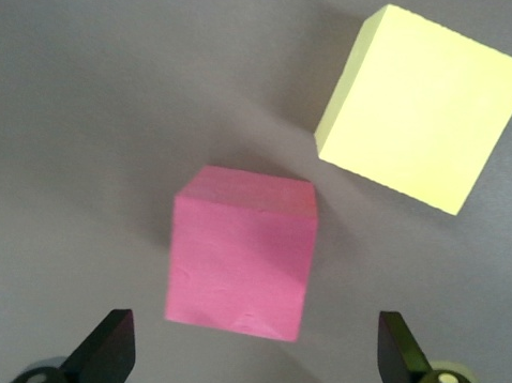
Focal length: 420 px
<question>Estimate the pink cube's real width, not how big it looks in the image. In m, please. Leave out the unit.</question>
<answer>0.059</answer>
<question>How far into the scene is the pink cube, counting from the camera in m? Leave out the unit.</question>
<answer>0.171</answer>
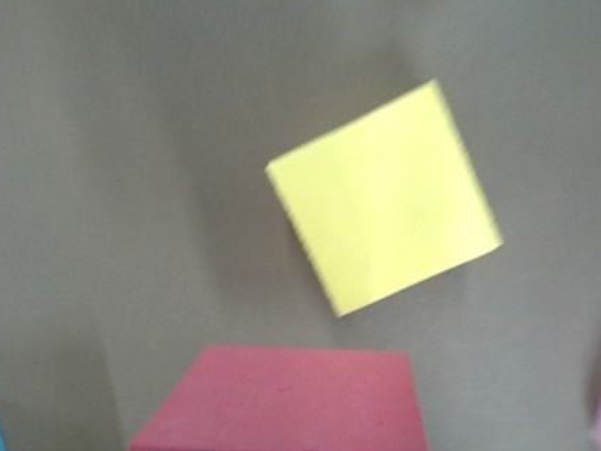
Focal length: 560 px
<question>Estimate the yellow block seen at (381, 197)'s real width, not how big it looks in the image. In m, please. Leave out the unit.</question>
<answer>0.063</answer>
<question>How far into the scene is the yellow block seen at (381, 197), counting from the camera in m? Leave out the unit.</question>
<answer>0.190</answer>
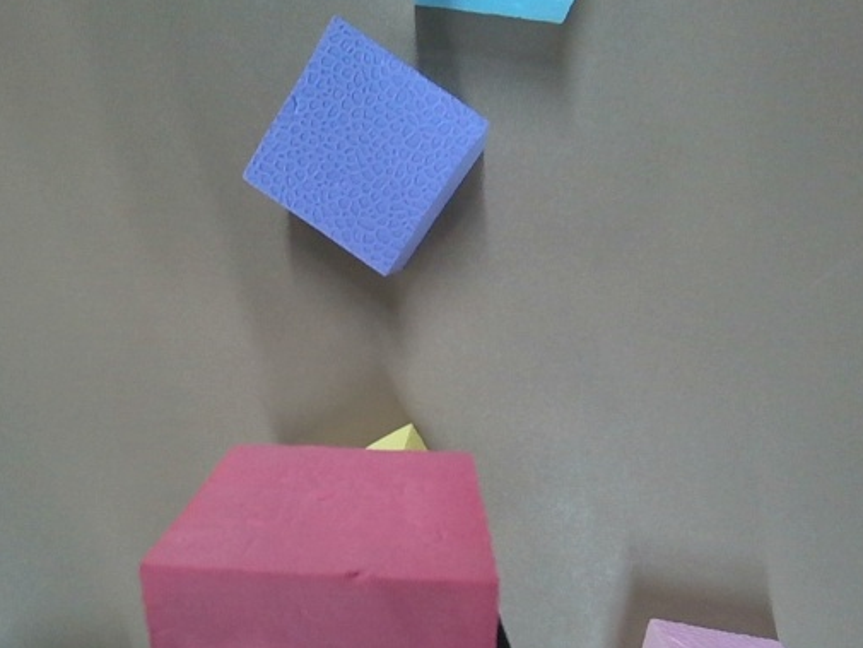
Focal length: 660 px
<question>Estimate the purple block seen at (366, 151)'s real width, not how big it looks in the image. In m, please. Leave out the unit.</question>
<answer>0.061</answer>
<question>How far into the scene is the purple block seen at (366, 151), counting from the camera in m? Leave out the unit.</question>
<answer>0.219</answer>
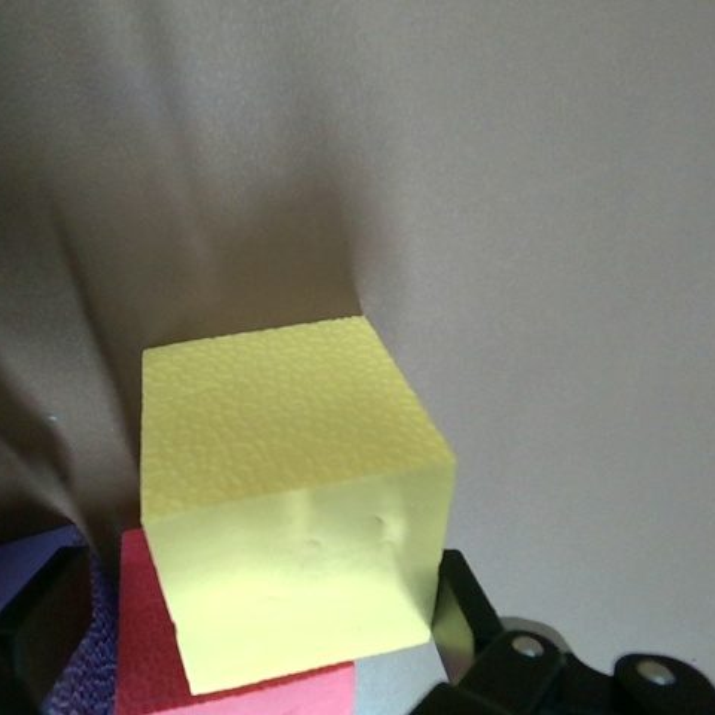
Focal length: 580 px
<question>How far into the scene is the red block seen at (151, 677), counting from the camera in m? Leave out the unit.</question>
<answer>0.144</answer>
